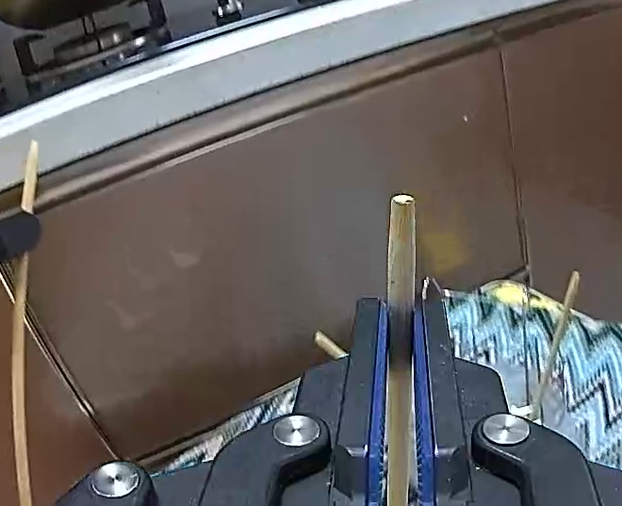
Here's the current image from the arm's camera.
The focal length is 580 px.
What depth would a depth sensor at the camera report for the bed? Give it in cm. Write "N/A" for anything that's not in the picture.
N/A
how far is the spot at pixel <188, 263> from the spot at pixel <106, 221> in real life
Give it in cm.
approx. 9 centimetres
Point to a stove, then give the depth in cm. Write "N/A" for anything that's not in the picture.
<236, 11>, 61 centimetres
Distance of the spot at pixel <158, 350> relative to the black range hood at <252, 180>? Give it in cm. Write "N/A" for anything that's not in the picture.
N/A
depth of the spot at pixel <152, 401>
Give it in cm.
approx. 61 centimetres
